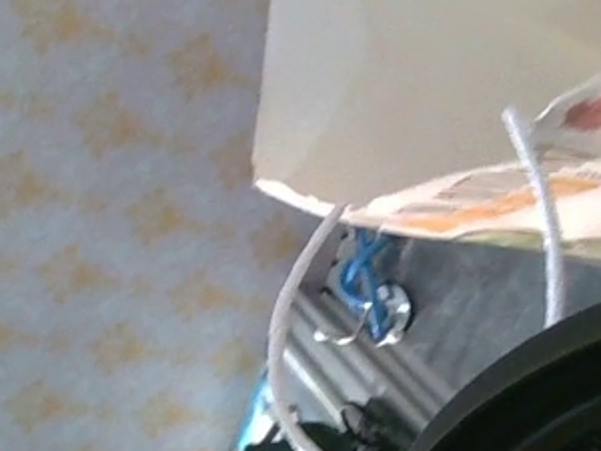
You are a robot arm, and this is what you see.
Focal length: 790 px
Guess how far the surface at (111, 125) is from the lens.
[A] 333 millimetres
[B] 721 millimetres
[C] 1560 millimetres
B
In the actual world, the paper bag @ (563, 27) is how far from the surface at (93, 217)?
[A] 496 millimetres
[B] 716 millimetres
A
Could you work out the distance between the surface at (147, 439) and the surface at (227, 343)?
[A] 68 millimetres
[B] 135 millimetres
B
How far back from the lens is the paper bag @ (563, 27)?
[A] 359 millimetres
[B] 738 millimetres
A
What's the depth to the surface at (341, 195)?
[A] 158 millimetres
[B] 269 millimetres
B
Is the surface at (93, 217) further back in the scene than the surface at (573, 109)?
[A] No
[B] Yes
B
